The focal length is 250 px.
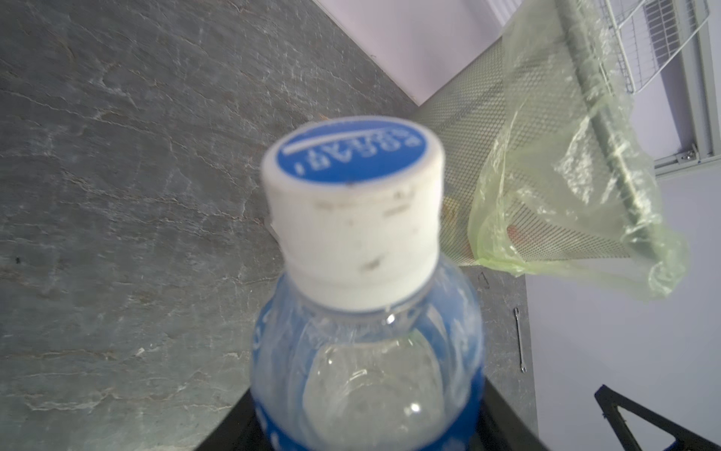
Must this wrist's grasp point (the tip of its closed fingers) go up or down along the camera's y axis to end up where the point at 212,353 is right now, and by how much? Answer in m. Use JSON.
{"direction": "down", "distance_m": 0.064}

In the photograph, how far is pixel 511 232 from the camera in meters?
0.226

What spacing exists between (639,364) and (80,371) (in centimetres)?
87.3

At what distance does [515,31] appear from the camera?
20.9cm

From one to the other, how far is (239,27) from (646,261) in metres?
0.462

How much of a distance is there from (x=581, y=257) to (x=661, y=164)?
0.673 metres

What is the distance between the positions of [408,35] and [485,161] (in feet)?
1.306

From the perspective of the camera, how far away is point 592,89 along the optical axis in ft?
0.516

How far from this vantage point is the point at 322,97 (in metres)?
0.393

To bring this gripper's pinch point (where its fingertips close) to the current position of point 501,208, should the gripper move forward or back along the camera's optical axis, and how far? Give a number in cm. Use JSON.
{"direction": "forward", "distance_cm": 12.2}

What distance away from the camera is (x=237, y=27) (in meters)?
0.327

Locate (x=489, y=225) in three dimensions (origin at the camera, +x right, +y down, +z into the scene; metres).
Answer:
(0.115, 0.003, 0.232)

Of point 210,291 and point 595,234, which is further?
point 210,291

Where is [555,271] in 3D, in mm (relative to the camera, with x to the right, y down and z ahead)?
(191, 46, 252)

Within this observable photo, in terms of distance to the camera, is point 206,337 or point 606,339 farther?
point 606,339

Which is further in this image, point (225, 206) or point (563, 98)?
point (225, 206)

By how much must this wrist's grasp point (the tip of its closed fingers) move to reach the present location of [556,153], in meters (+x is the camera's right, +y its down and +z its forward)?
(0.131, -0.094, 0.077)

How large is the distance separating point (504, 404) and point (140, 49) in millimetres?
383

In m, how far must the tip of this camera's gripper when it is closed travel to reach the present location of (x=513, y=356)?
0.644

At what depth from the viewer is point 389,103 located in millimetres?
501

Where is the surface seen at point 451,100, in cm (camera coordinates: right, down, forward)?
(9.1, -11.8, 26.2)

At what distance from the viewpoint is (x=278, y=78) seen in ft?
1.145

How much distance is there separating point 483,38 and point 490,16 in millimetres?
34

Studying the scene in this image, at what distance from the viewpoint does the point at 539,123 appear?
0.179 metres

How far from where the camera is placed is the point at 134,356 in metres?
0.204

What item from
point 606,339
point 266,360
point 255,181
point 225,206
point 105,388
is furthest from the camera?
point 606,339

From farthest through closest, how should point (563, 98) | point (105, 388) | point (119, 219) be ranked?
point (119, 219), point (105, 388), point (563, 98)
